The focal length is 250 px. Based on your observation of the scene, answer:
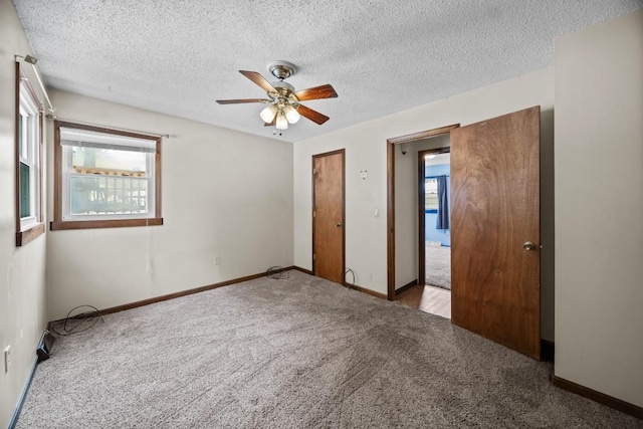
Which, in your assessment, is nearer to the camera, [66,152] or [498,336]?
[498,336]

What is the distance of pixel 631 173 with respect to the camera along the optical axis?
146 centimetres

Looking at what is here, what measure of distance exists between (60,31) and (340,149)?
2.97 metres

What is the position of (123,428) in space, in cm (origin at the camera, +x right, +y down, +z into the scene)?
(-110, 119, 138)

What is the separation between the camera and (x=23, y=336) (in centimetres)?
165

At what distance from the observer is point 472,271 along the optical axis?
2391 millimetres

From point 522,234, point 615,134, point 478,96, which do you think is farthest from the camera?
point 478,96

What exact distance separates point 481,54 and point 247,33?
5.75 feet

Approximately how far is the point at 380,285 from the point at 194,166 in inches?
118

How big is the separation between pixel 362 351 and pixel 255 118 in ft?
9.67

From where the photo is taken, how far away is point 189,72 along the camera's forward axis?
2.18 metres

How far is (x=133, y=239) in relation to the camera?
2.99 metres

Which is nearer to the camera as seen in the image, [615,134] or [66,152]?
[615,134]

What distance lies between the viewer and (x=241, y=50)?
1.86m

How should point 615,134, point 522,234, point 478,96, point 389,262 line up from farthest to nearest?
1. point 389,262
2. point 478,96
3. point 522,234
4. point 615,134

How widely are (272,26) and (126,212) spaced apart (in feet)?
9.02

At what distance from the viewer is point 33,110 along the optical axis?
6.88 feet

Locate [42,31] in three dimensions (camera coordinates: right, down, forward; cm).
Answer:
(-188, -123, 168)

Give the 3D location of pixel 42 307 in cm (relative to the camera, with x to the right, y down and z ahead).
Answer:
(-249, 83, 223)

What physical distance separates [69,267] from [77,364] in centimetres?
116

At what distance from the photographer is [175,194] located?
10.8 ft

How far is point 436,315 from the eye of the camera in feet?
9.09

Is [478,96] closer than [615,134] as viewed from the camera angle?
No
